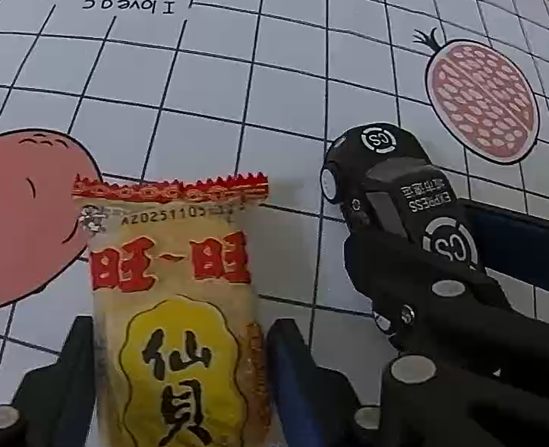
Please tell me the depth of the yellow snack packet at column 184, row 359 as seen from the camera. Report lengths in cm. Around 10.0 centimeters.
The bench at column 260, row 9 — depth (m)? Its depth is about 0.180 meters.
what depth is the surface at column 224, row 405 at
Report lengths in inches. 3.9 inches.
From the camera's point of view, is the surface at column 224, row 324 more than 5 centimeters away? Yes.
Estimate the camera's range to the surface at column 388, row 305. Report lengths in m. It's roughly 0.115 meters from the lens.
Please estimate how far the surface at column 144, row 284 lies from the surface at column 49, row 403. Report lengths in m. Close to 0.037 meters.
